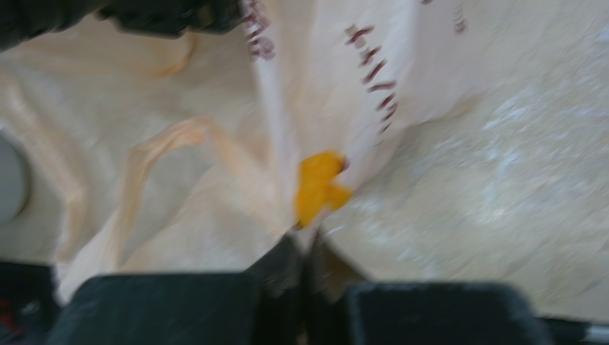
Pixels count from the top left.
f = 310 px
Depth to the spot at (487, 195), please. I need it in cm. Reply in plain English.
23.4 centimeters or so.

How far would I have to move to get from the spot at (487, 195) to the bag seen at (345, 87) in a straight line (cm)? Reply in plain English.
Looks like 17.5 centimeters.

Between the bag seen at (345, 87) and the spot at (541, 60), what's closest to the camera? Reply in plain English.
The bag seen at (345, 87) is in front.

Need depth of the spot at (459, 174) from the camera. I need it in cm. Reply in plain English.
Roughly 23.6 centimeters.

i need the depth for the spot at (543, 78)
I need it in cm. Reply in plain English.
Looks like 21.2 centimeters.

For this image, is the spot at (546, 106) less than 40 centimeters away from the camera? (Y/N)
Y

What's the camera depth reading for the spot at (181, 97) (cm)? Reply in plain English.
It's roughly 28.3 centimeters from the lens.

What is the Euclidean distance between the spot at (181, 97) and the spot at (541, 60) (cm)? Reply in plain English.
I'd say 28.5 centimeters.

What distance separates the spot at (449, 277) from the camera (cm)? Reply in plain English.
Estimated at 25.1 centimeters.

